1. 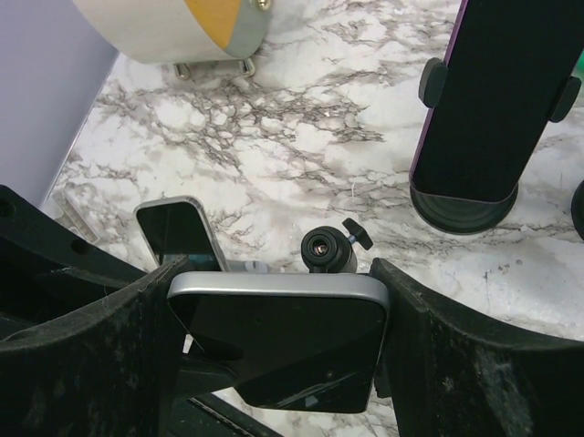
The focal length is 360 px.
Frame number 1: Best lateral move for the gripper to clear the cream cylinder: right.
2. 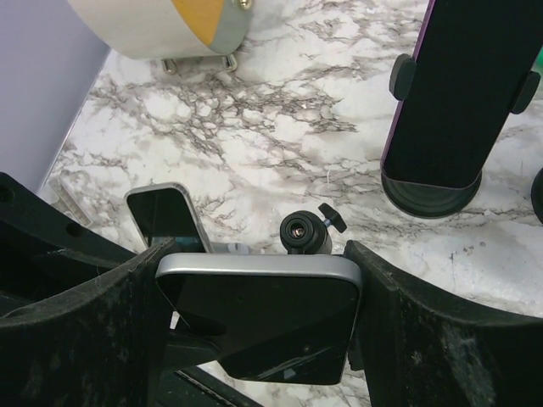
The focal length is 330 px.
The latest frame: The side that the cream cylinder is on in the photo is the left.
